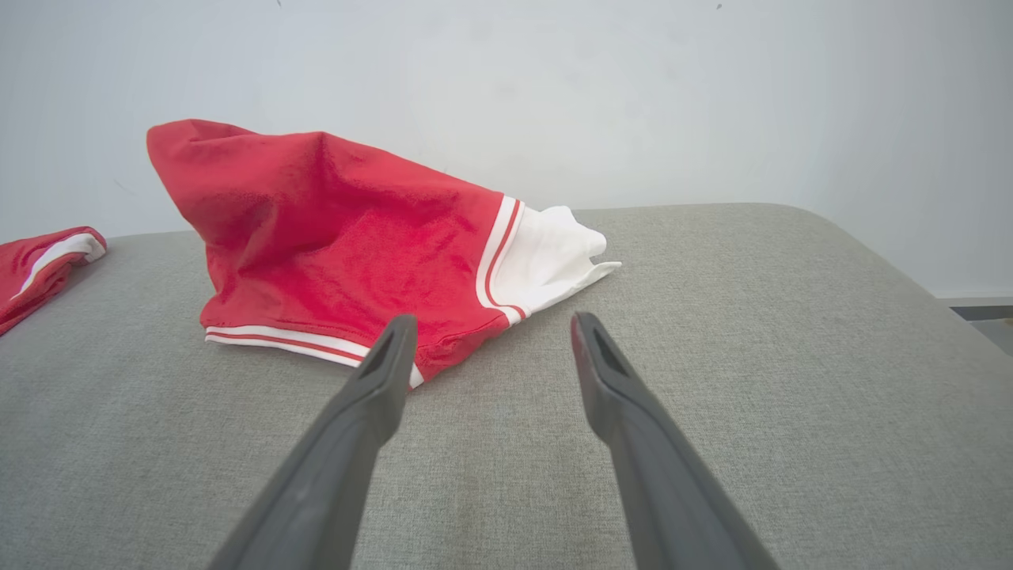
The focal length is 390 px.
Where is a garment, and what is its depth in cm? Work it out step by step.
Location: (332, 221)
Opposite edges: (345, 364), (394, 155)
Size in pixels = sqrt((394 - 345)**2 + (364 - 155)**2) = 215 px
True size ~ 14.5 cm
Depth = focal length * true size / size in pixels = 390 * 14.5 / 215 = 26.3 cm
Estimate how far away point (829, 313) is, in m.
0.287
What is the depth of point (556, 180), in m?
0.613
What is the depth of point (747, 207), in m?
0.473
